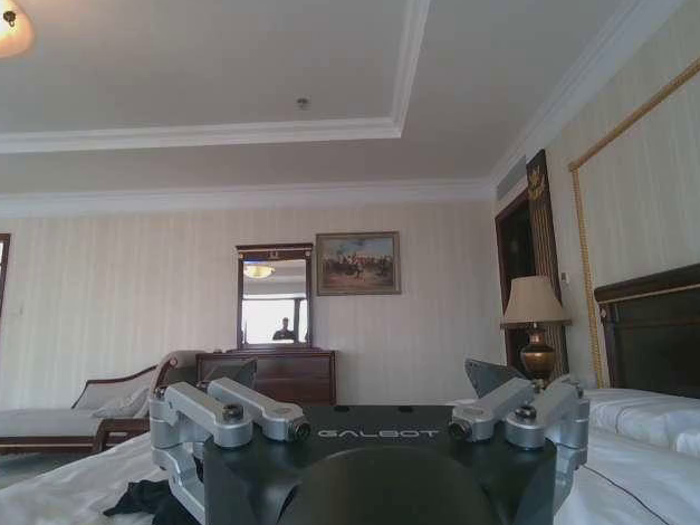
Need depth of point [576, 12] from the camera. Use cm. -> Maybe 216.1 cm.
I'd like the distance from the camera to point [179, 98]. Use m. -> About 2.932 m from the camera.
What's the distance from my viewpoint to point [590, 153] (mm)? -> 2496 mm, roughly.
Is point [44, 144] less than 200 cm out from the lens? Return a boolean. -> False
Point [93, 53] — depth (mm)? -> Roughly 2447 mm.
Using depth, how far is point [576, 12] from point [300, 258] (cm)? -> The distance is about 278.9 cm.
